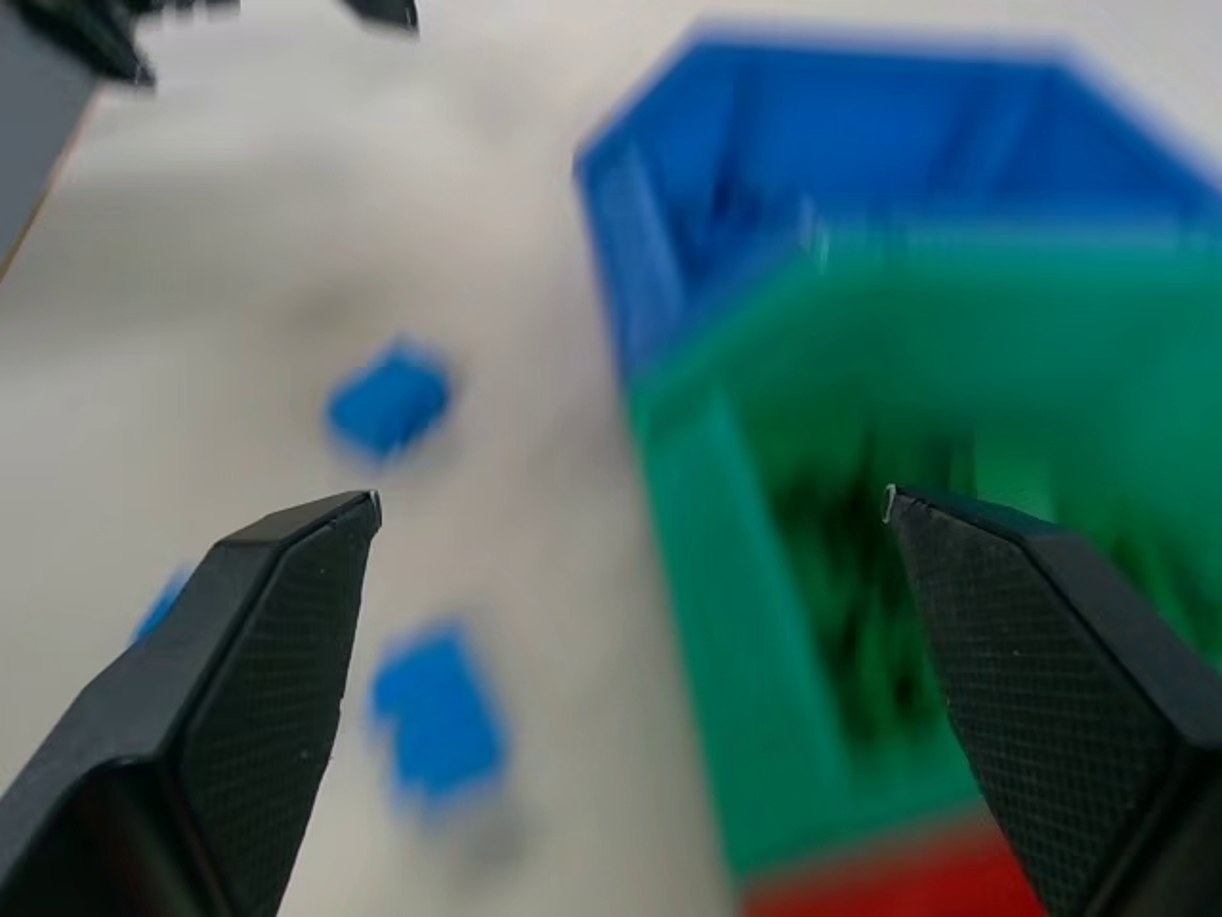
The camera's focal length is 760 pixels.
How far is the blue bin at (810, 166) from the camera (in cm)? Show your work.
Real size ≈ 18.0 cm
Edges: (589, 224), (1097, 91)
Size in the image = sqrt((1097 - 589)^2 + (224 - 91)^2) = 525 px
Distance = focal length * real size / size in the image = 760 * 18.0 / 525 = 26.1 cm
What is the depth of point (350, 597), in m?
0.09
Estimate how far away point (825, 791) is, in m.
0.12
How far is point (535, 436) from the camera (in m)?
0.24
